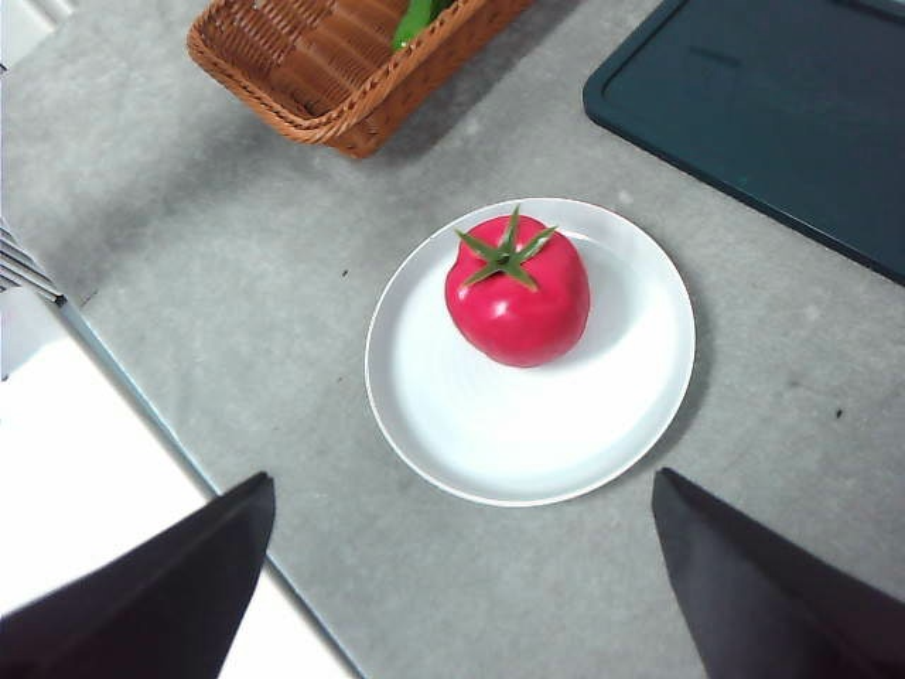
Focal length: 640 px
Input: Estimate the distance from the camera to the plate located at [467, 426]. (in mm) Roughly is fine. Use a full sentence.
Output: Along the camera's viewing axis, the plate located at [467, 426] is 361 millimeters out.
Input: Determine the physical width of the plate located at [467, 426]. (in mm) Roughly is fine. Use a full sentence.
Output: The true width of the plate located at [467, 426] is 185 millimeters.
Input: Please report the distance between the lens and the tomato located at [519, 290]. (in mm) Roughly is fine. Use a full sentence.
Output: From the viewpoint of this photo, the tomato located at [519, 290] is 315 millimeters away.
